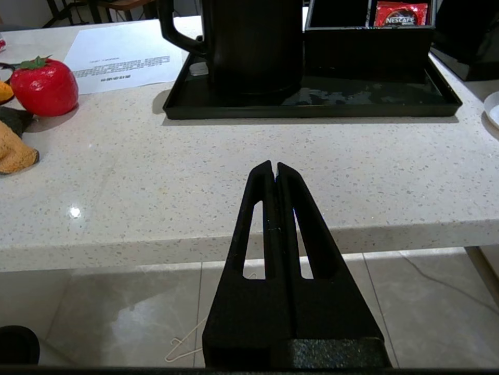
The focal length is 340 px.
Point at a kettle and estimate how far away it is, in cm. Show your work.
Pixel: (250, 46)
Edge pixels: (179, 47), (302, 47)
Apparent size = 302 - 179 = 123 px
Real size ≈ 16.2 cm
Depth = focal length * real size / apparent size = 340 * 16.2 / 123 = 44.8 cm
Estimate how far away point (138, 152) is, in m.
0.39
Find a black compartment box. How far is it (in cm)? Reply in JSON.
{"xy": [380, 52], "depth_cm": 45.3}
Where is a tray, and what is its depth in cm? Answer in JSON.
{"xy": [331, 97], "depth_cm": 43.8}
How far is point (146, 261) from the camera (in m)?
0.31
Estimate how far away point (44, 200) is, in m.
0.34
